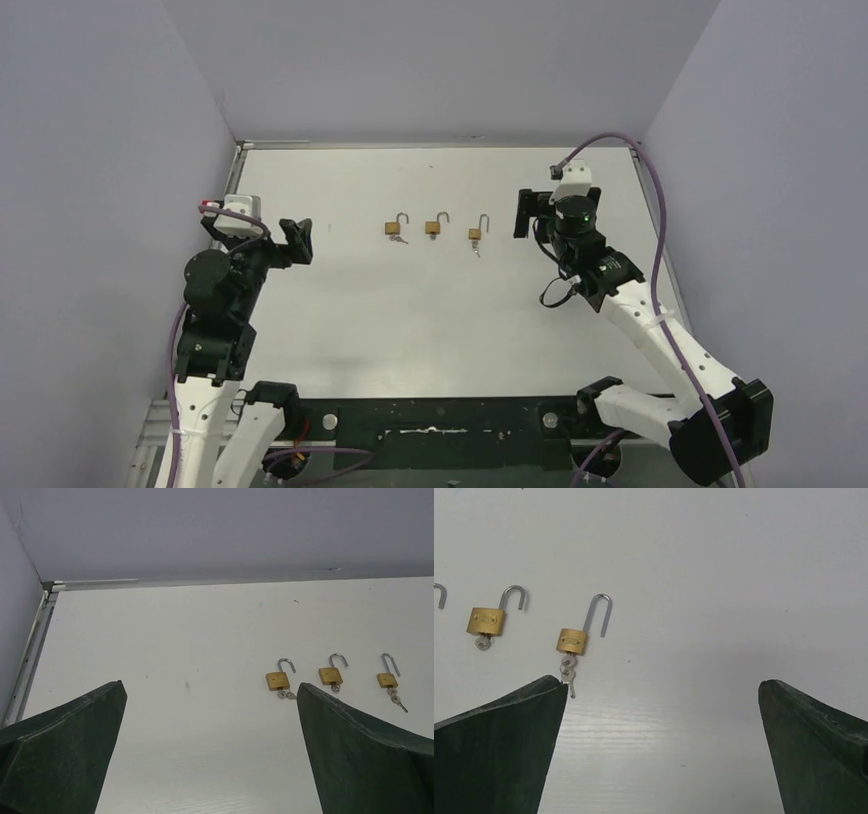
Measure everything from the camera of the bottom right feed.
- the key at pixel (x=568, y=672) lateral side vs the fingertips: left
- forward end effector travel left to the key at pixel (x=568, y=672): 14.0 centimeters
